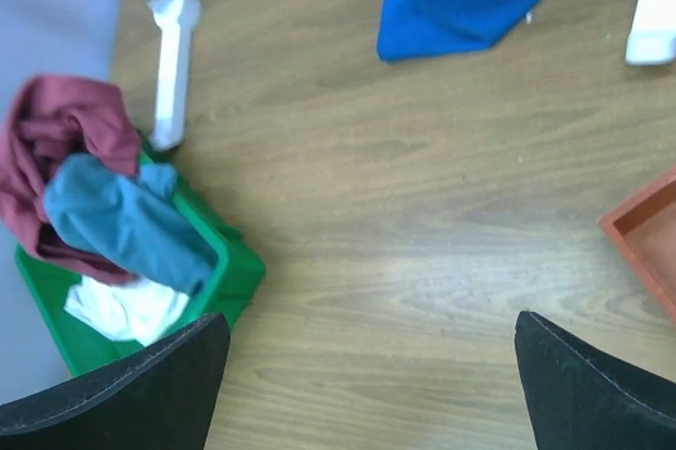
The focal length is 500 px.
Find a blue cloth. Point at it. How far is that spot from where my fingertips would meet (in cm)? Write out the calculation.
Where the fingertips would meet: pixel (369, 326), depth ≈ 14.9 cm
Blue cloth: pixel (112, 215), depth ≈ 48.9 cm
Ahead = object depth − fingertip depth = 48.9 − 14.9 = 34.0 cm
Right of the fingertips ≈ -26.6 cm
Down from the fingertips ≈ -6.3 cm
Total distance = √(ahead² + right² + down²) = √(34.0² + (-26.6)² + (-6.3)²) = 43.6 cm
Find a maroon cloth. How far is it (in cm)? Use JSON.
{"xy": [60, 116], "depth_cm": 51.2}
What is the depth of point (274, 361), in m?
0.47
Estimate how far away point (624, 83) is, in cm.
34.2
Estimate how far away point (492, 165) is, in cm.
38.5
